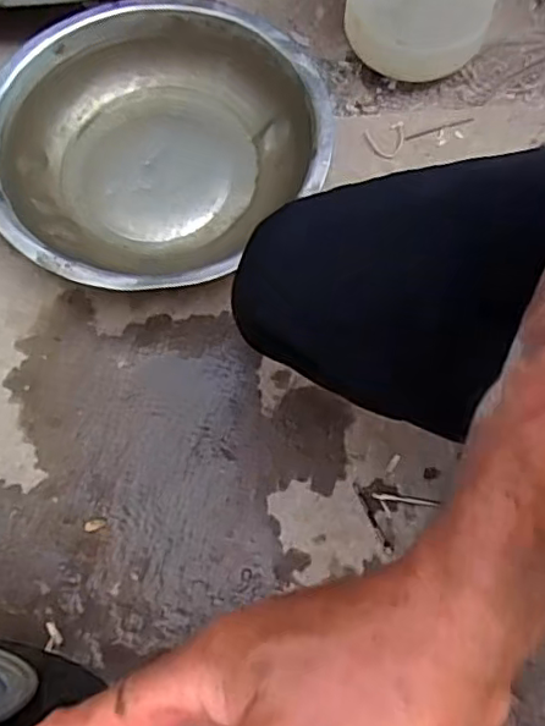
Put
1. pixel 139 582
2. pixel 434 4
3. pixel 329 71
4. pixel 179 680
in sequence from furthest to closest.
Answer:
pixel 329 71 > pixel 434 4 > pixel 139 582 > pixel 179 680

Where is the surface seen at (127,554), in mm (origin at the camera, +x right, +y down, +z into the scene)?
(-138, 179, 679)

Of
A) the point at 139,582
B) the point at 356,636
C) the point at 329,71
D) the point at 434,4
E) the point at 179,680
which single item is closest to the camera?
the point at 356,636

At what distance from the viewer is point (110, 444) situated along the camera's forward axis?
71.0 centimetres

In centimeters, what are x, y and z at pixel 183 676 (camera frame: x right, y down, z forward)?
(-2.9, 10.1, 23.6)

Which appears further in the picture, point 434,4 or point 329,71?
point 329,71

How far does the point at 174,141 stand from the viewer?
0.793 m

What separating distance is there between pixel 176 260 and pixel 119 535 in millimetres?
291

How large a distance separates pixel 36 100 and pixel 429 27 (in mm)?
457

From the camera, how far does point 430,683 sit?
20.5 centimetres

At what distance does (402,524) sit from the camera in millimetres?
688

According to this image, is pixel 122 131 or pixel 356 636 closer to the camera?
pixel 356 636

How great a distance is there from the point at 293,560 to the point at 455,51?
60.9 cm

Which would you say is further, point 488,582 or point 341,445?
point 341,445

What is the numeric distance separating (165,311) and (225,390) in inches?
4.38

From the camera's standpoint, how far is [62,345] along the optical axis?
2.438 feet

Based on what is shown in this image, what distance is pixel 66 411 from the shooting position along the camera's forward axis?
0.723 m

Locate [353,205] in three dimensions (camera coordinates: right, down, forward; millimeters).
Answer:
(60, -117, 514)

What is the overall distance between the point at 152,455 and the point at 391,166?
441mm

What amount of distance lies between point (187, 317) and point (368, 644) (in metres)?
0.572

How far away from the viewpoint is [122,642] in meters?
0.653

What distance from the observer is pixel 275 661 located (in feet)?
0.703

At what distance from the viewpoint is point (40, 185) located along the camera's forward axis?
76.1cm
